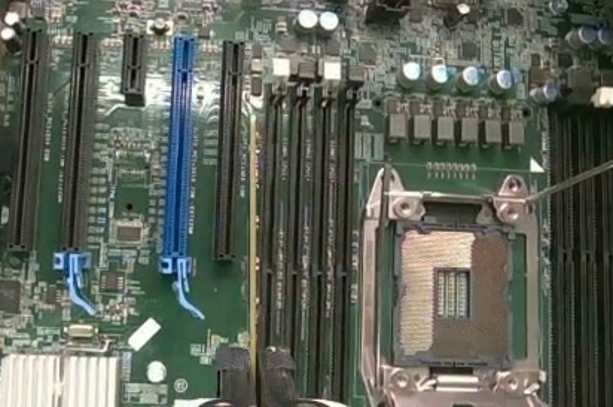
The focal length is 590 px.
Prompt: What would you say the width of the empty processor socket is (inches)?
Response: My estimate is 1.9 inches.

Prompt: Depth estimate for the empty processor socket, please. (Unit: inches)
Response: I'd estimate 9.6 inches.

